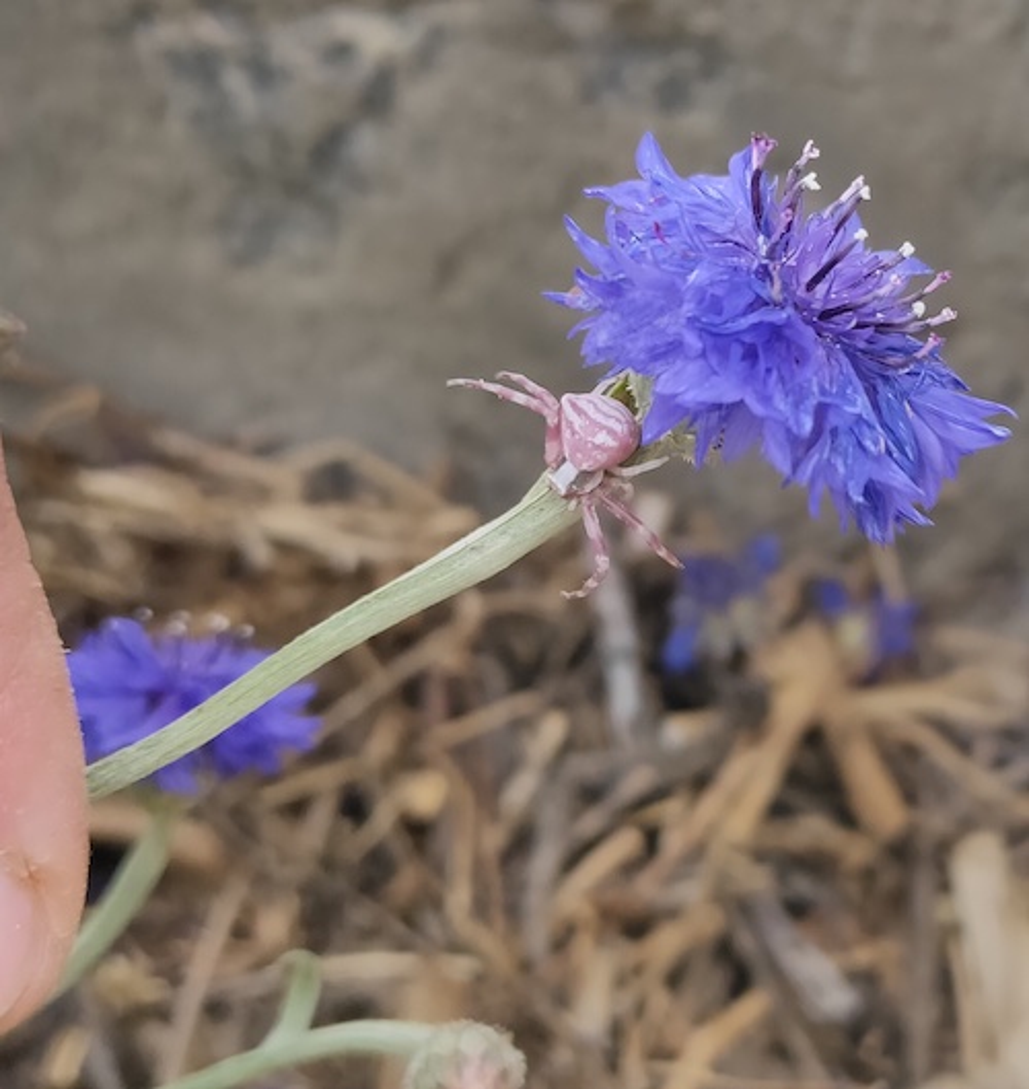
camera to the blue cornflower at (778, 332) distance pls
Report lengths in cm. 17.1
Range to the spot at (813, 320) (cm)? 17.4
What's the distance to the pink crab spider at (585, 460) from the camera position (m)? 0.171
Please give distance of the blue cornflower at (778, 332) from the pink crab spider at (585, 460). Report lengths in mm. 17
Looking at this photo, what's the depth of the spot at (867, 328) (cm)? 17.6
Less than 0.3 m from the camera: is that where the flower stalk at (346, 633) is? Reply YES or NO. YES
